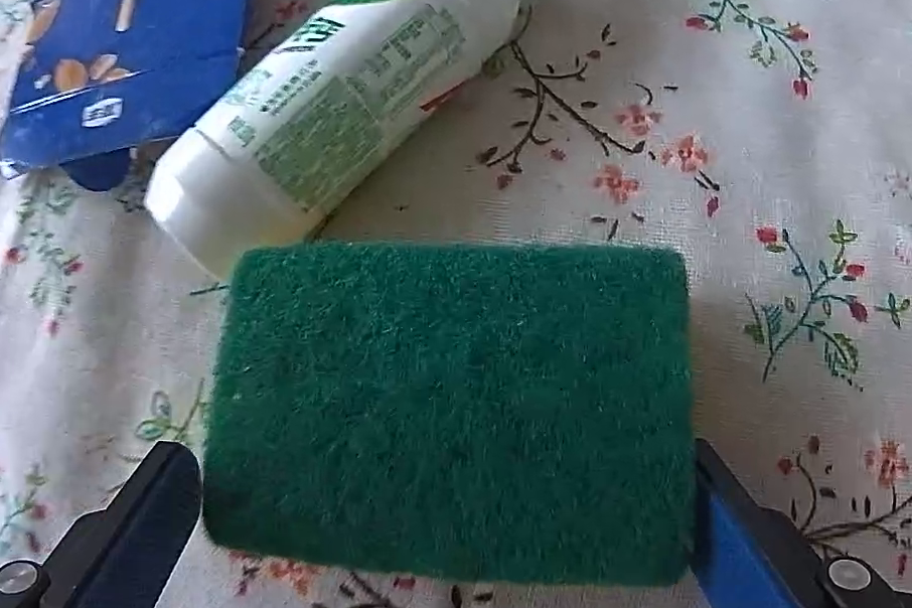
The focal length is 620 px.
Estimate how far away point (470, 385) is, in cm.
10.0
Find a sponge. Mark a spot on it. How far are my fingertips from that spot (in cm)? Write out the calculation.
Where the fingertips would meet: at (437, 449), depth ~ 12.9 cm
Sponge: at (442, 413), depth ~ 10.0 cm
Forward = object depth - fingertip depth = 10.0 - 12.9 = -2.9 cm
Right of the fingertips ~ 0.1 cm
Down from the fingertips ~ -1.5 cm
Distance = sqrt(forward**2 + right**2 + down**2) = sqrt((-2.9)**2 + 0.1**2 + (-1.5)**2) = 3.3 cm
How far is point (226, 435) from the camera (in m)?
0.106
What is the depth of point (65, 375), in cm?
14.8
